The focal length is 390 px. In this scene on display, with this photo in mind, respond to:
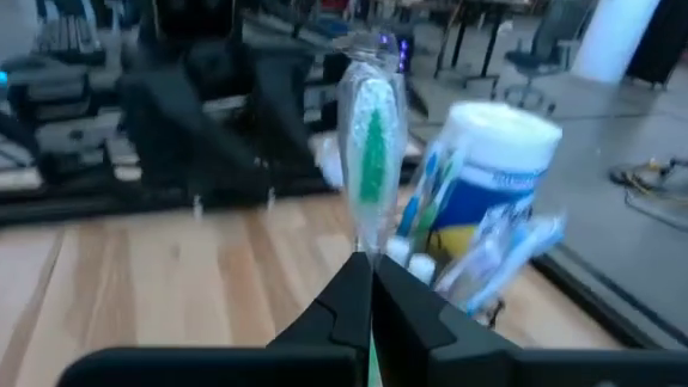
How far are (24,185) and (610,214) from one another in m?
2.988

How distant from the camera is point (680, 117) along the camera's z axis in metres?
4.688

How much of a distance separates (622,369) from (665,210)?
3.438 meters

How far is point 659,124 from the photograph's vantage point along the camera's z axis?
4.431 m

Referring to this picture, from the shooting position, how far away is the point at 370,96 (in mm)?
96

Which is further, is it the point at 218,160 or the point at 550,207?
the point at 550,207

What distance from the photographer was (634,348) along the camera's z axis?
424 mm

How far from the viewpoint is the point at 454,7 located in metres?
4.889

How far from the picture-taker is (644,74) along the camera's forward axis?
5585 millimetres

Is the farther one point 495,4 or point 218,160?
point 495,4

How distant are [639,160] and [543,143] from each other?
3918 millimetres

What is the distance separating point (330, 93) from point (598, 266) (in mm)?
2288

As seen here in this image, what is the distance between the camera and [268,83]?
204mm

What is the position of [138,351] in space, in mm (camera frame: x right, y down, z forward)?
(-19, 14, 34)

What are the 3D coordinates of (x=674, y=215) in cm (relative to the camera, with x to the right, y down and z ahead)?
(220.9, 14.9, 264.1)

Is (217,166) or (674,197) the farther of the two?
(674,197)

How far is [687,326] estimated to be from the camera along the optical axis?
1.741 meters

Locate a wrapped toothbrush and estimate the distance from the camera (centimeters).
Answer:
[369,154], 9.9 centimeters
